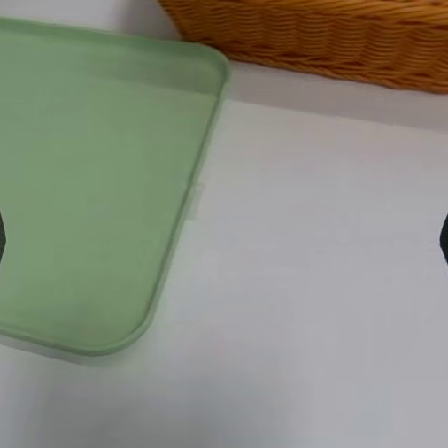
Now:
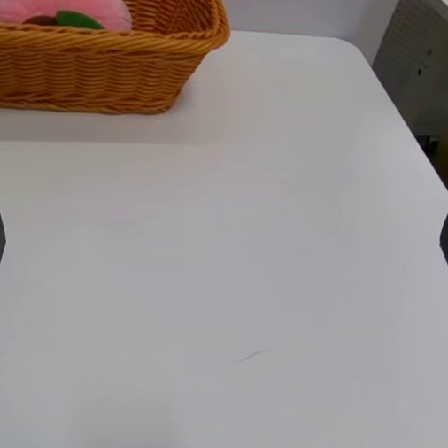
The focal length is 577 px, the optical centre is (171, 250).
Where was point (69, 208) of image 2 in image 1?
[327, 197]
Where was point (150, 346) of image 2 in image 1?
[391, 381]
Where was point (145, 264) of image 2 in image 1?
[402, 281]
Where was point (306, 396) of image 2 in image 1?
out of view
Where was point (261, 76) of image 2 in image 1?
out of view
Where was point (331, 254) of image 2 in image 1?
out of view
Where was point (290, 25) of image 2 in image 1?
out of view
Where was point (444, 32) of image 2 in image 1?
out of view
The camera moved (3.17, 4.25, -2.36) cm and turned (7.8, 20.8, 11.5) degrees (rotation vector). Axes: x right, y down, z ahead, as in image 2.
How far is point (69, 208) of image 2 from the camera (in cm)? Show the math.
In image 1: (327, 197)
Lens distortion: small
Without the rotation = (327, 197) rotated by (-7.8, -20.8, -11.5) degrees = (109, 268)
Parallax in y = 268 - 208 = 60 px
Pixels from centre = 268 - 250 = 18 px
Depth = (focal length * move down - pixels from centre * move ahead) / parallax = (577 * 4.25 - 18 * (-2.36)) / 60 = (2452.25 - (-42.48)) / 60 = 2494.73 / 60 = 41.6 cm
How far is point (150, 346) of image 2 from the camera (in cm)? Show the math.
In image 1: (391, 381)
Lens distortion: small
Without the rotation = (391, 381) rotated by (-7.8, -20.8, -11.5) degrees = (204, 429)
Parallax in y = 429 - 346 = 83 px
Pixels from centre = 429 - 250 = 179 px
Depth = (focal length * move down - pixels from centre * move ahead) / parallax = (577 * 4.25 - 179 * (-2.36)) / 83 = (2452.25 - (-422.44)) / 83 = 2874.69 / 83 = 34.6 cm
